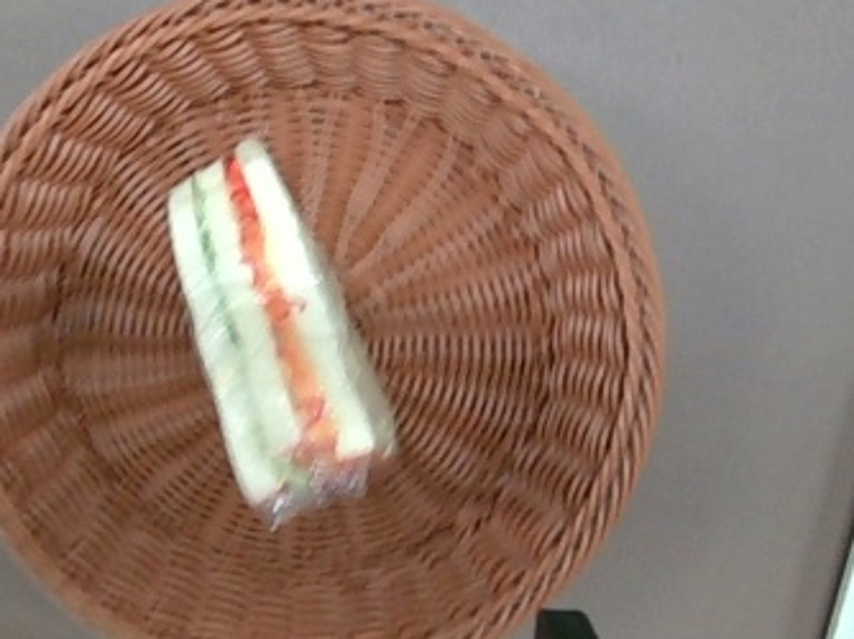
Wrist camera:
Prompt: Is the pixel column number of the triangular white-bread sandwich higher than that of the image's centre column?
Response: no

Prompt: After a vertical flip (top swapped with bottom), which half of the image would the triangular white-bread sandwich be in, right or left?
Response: left

